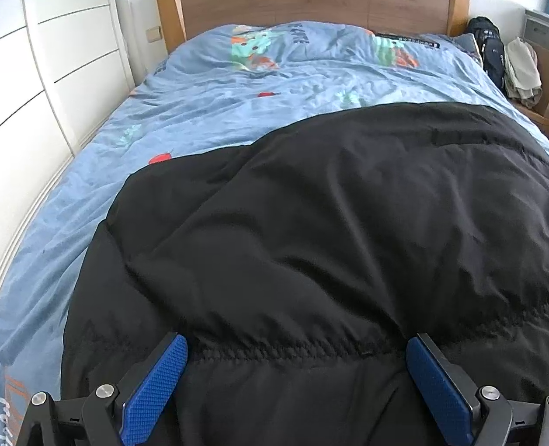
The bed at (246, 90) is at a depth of sixty-two centimetres.
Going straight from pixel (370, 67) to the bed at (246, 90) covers forty-three centimetres.
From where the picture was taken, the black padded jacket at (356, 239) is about twelve centimetres away.
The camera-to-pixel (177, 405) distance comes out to nine centimetres.
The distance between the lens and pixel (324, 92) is fifty-eight centimetres.
